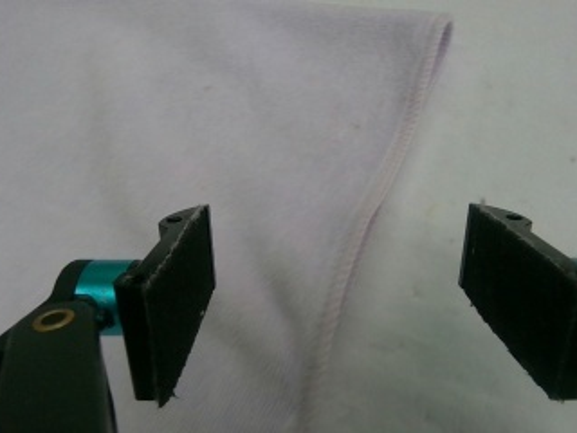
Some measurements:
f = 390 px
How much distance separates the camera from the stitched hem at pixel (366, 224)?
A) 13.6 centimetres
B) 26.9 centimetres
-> A
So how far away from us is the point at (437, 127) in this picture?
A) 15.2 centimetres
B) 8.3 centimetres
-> A
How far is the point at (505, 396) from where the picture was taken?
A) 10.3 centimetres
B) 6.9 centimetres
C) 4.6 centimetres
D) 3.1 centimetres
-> A
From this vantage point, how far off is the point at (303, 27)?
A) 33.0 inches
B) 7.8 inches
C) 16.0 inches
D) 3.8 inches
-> B
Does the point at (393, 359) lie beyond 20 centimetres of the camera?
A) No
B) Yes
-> A
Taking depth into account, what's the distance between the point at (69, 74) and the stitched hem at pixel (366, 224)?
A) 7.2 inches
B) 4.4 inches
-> A
